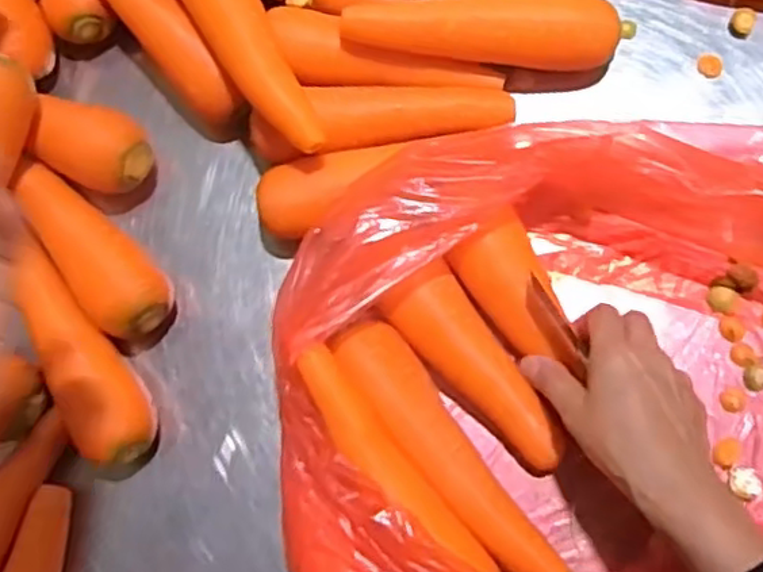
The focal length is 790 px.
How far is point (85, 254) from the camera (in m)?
0.519
